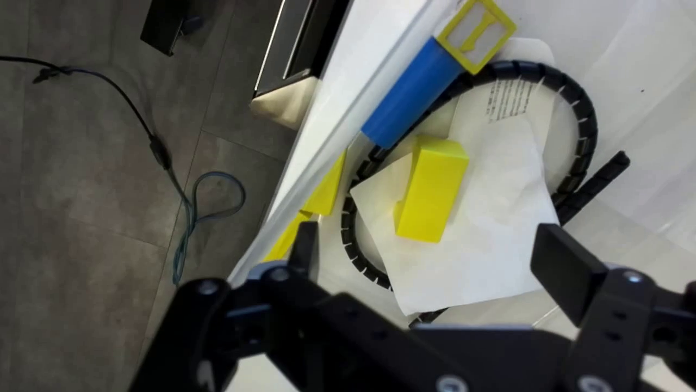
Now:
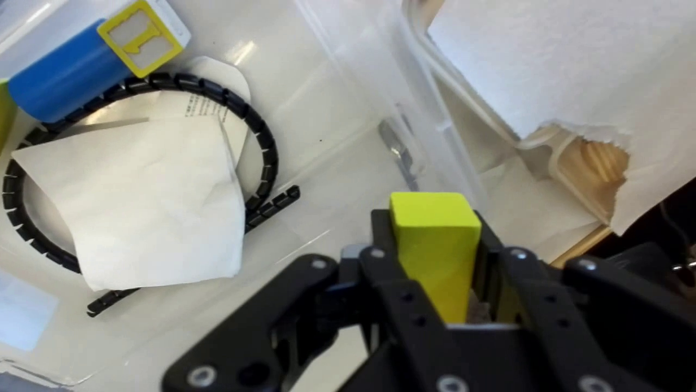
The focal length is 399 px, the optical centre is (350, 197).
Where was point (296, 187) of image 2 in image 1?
[622, 153]
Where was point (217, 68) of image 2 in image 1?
[525, 45]
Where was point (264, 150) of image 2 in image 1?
[581, 120]
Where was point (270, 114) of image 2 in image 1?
[581, 76]
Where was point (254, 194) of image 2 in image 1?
[567, 174]
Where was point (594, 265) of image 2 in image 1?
on the gripper
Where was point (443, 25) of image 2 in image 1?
out of view
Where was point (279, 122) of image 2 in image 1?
[591, 83]
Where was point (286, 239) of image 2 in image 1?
[602, 219]
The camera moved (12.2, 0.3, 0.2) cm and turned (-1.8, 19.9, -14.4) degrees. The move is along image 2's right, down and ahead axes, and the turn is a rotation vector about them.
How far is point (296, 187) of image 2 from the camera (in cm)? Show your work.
Same point in image 1: (622, 153)
Lens distortion: small
With the camera's turn undone = (622, 153) rotated by (1.8, -19.9, 14.4) degrees = (457, 191)
Parallax in x = 457 − 296 = 161 px
Pixels from centre = 457 − 350 = 107 px
Depth = (focal length × move right − pixels from centre × move ahead) / parallax = (399 × 12.2 − 107 × 0.2) / 161 = (4867.8 − 21.4) / 161 = 4846.4 / 161 = 30.1 cm
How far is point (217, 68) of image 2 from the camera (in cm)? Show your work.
Same point in image 1: (525, 45)
Lens distortion: small
With the camera's turn undone = (525, 45) rotated by (1.8, -19.9, 14.4) degrees = (409, 74)
Parallax in x = 409 − 217 = 192 px
Pixels from centre = 409 − 350 = 59 px
Depth = (focal length × move right − pixels from centre × move ahead) / parallax = (399 × 12.2 − 59 × 0.2) / 192 = (4867.8 − 11.8) / 192 = 4856 / 192 = 25.3 cm
